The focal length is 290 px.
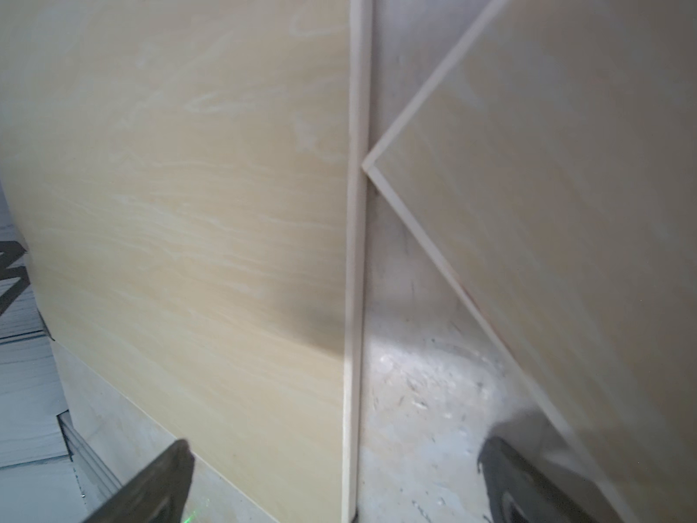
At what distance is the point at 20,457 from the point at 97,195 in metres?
0.546

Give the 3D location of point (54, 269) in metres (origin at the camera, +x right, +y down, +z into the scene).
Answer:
(-0.317, 0.008, 0.304)

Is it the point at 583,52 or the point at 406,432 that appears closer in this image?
the point at 583,52

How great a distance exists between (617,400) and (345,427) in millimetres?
91

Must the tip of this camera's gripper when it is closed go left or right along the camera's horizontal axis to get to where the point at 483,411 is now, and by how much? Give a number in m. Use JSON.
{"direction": "right", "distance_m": 0.045}

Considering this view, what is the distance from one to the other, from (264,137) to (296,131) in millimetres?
15

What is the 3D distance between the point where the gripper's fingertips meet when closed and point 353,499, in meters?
0.061

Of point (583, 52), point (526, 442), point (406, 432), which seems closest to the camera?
point (583, 52)

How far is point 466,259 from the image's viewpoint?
8.6 cm

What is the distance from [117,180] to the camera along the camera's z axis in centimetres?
17.8

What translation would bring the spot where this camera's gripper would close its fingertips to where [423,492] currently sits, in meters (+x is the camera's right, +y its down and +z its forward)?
(0.031, 0.029, 0.018)

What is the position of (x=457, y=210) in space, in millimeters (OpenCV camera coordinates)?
(31, -13, 84)

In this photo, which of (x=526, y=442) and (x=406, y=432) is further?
(x=406, y=432)

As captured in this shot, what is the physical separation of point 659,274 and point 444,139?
0.182 ft

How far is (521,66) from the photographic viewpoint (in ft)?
0.233

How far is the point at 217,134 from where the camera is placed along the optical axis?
123 mm

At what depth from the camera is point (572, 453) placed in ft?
0.266

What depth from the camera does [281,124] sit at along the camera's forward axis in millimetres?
106

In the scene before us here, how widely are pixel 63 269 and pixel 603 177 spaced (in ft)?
1.341

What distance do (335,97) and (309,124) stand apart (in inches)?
0.47

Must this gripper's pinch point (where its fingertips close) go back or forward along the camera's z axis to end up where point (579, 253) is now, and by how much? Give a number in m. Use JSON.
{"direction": "back", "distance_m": 0.021}

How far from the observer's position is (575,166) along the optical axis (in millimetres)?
69

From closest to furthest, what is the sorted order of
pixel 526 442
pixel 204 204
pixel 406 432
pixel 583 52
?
1. pixel 583 52
2. pixel 526 442
3. pixel 406 432
4. pixel 204 204

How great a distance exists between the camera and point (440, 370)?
0.321 ft

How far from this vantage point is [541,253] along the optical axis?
0.076 m

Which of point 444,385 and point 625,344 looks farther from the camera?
point 444,385

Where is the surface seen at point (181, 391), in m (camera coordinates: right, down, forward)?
(-0.119, 0.086, 0.200)
